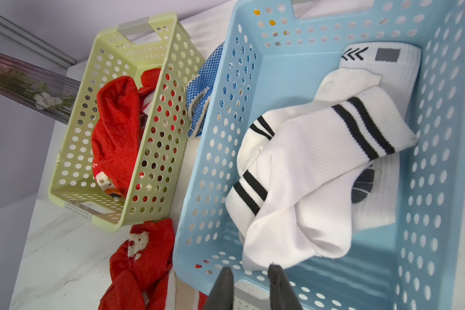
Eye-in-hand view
you're the gripper. is the blue basket at pixel (379, 295) less than 33 cm from your fingertips? (Y/N)
Answer:
Y
What's the offset between my fingertips and the white sock at pixel (304, 158), per axis of my own frame?
Answer:
right: 5.1 cm, then up: 1.3 cm, then forward: 10.4 cm
